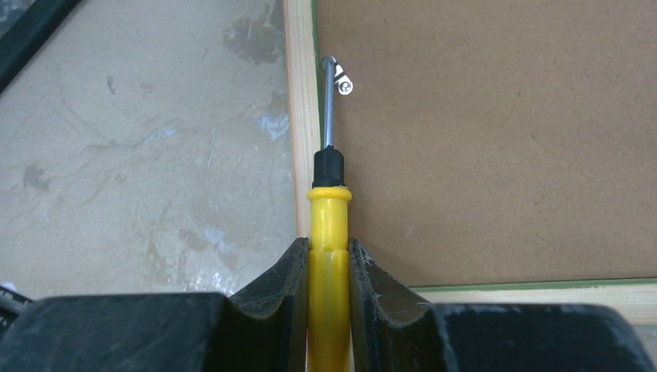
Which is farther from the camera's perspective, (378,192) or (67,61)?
(67,61)

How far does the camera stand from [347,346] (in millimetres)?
119

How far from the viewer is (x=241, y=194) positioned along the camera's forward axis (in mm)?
183

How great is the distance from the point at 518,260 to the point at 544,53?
9.2 centimetres

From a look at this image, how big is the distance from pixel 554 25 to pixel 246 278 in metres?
0.190

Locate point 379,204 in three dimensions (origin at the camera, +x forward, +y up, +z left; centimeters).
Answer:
(15.6, -0.6, -2.1)

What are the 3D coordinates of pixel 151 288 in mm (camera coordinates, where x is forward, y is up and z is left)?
(188, -55, 103)

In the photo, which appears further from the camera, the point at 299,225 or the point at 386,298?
the point at 299,225

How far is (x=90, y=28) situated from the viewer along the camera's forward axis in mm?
213

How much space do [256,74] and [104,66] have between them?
104 millimetres

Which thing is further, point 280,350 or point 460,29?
point 460,29

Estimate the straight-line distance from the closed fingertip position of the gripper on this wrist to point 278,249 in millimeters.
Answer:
39

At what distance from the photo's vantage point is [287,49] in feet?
0.549

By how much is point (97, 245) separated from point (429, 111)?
0.202 metres

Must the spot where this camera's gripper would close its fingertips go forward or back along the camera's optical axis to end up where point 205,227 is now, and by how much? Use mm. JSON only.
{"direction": "forward", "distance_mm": 37}

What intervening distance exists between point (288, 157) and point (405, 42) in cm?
8.2

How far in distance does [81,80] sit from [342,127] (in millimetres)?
175

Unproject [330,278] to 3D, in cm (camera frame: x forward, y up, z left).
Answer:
(12.2, -3.2, 0.2)

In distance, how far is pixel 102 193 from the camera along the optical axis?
20.0 cm

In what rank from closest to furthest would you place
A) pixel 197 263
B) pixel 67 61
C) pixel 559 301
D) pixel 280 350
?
pixel 280 350, pixel 559 301, pixel 197 263, pixel 67 61

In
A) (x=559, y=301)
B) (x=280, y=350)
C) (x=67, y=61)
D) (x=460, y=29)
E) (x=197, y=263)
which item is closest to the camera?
(x=280, y=350)

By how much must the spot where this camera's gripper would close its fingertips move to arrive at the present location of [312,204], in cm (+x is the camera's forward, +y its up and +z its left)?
(-1.6, 2.1, 0.7)

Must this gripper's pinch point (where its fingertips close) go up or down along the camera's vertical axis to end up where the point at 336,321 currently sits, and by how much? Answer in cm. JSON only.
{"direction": "down", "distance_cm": 2.0}

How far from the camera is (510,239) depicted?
144mm

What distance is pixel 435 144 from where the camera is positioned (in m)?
0.154

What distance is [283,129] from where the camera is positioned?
0.181m

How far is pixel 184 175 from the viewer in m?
0.190
